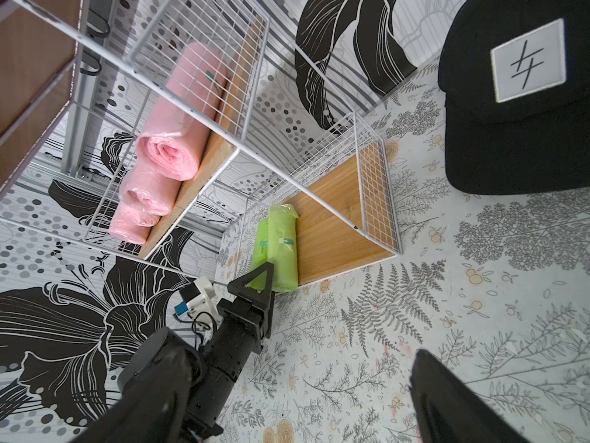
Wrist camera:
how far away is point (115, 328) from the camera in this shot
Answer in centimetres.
60.9 cm
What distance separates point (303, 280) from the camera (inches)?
17.2 in
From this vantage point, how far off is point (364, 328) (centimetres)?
32.9 cm
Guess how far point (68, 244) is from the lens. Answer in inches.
23.9 in
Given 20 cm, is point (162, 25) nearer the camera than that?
no
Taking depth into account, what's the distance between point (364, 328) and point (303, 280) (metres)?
0.138 m
